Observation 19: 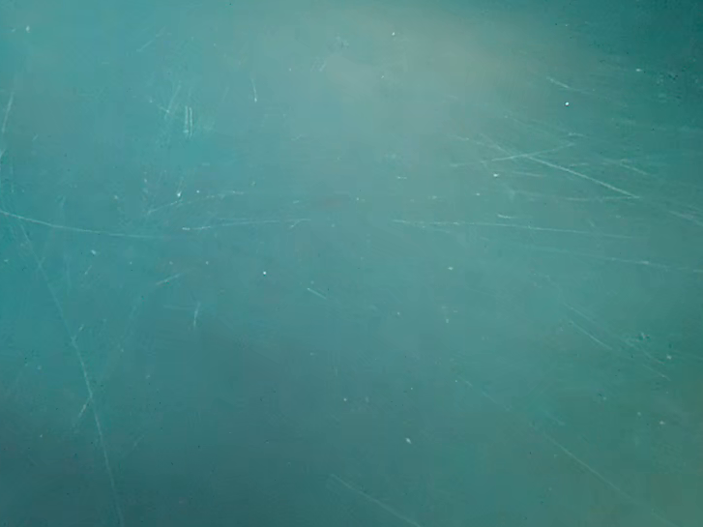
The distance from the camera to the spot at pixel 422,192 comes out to 231mm.
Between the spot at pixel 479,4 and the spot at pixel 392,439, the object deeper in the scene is the spot at pixel 479,4.
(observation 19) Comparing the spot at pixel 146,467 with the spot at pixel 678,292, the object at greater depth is the spot at pixel 678,292.
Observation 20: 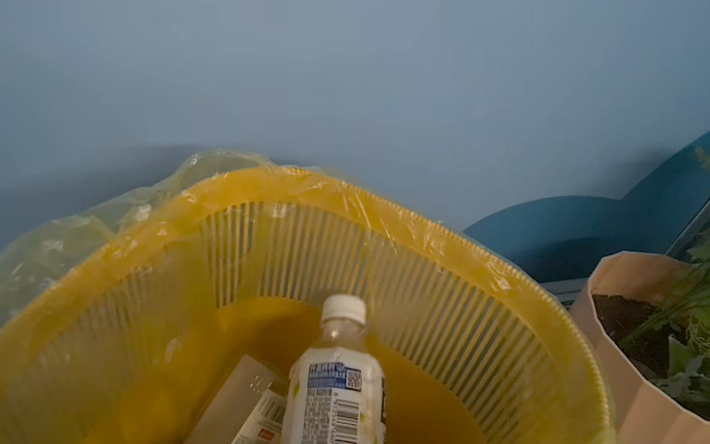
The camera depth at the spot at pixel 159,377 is 271mm.
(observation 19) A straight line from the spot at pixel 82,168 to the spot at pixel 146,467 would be 93mm long.
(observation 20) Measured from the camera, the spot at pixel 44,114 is 299mm away.
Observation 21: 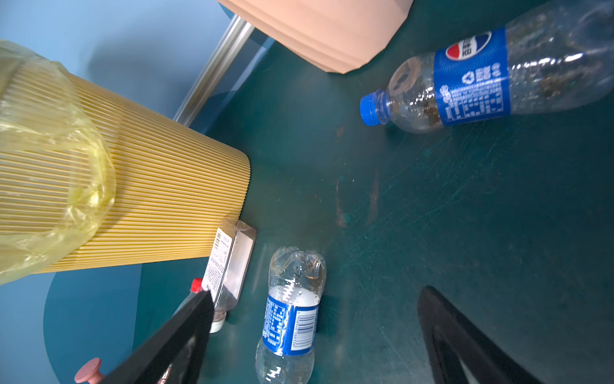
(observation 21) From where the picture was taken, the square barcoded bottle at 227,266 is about 338mm away.
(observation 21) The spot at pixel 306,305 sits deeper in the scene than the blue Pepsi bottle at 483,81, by 89mm.
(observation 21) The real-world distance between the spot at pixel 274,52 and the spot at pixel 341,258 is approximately 397mm.
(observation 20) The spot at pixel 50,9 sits 265mm from the camera.
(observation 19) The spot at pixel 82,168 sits 199mm from the camera.
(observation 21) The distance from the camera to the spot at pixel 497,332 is 160mm.
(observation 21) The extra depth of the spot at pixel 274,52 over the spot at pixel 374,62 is 168mm.
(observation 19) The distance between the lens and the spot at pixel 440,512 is 177mm.
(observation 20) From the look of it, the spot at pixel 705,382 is 441mm from the camera.
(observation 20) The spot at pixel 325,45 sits 334mm from the camera.
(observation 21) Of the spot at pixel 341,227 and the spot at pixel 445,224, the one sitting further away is the spot at pixel 341,227.
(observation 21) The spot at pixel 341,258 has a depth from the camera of 253mm.
